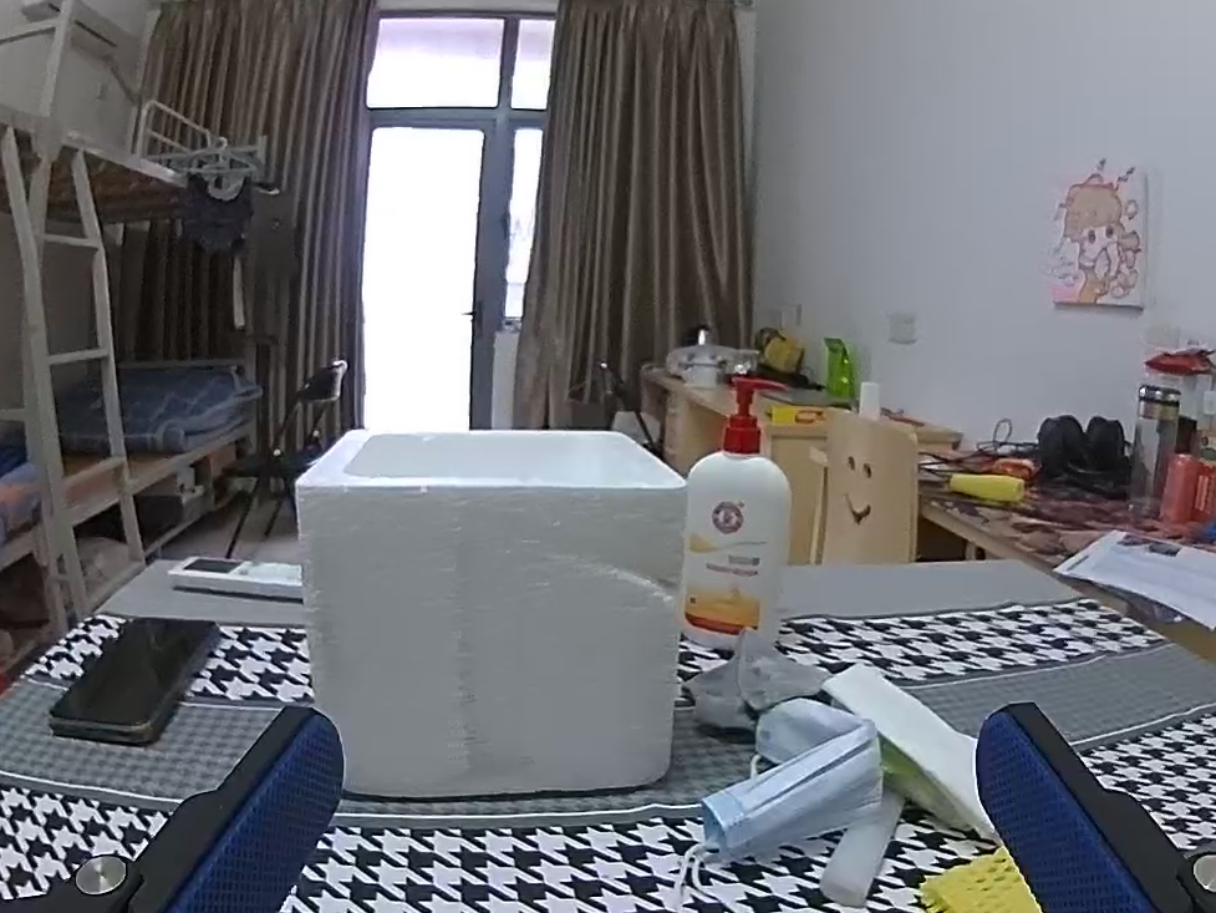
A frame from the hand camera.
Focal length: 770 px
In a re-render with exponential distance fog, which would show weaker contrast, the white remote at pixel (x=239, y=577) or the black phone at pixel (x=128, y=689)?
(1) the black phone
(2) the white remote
2
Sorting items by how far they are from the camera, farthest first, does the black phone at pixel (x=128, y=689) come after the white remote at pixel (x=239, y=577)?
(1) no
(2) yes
2
